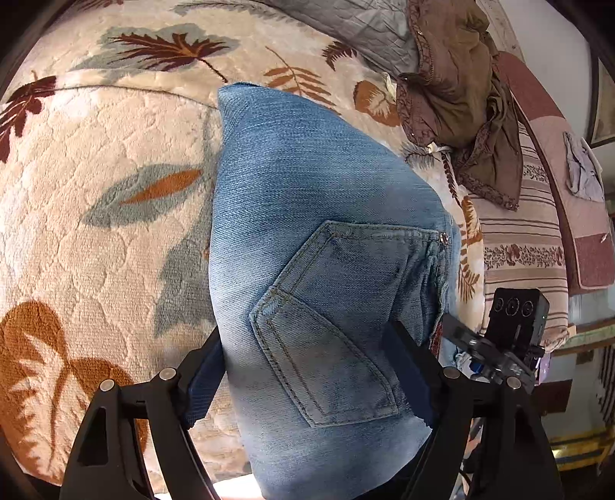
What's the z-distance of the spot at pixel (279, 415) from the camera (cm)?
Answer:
9.1
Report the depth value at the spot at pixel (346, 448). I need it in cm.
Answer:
9.3
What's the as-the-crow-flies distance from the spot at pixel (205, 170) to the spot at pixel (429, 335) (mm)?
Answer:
151
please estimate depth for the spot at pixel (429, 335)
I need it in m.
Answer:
0.116
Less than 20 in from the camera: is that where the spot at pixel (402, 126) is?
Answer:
yes
